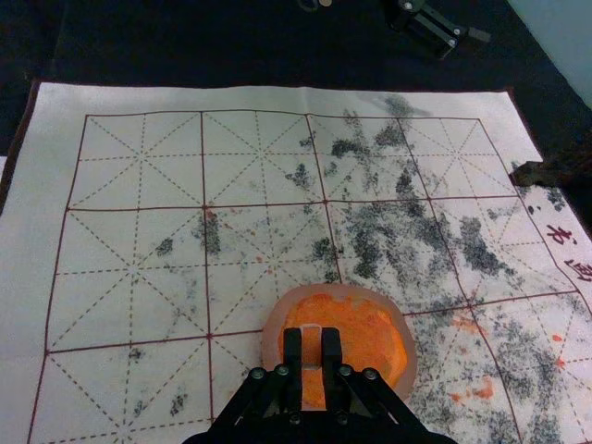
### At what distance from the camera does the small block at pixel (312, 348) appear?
Roughly 15.3 centimetres

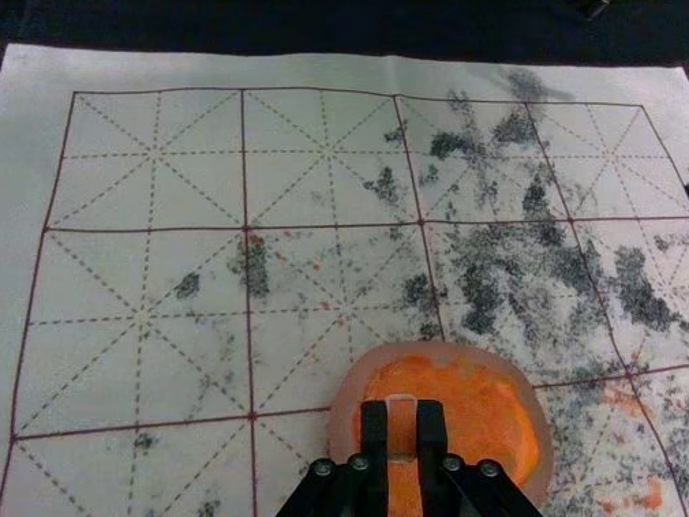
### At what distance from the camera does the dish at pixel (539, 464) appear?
Roughly 23.6 centimetres

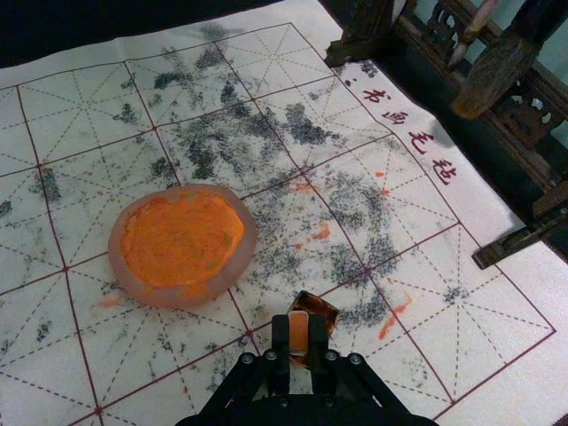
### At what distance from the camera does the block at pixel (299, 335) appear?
Roughly 15.9 centimetres

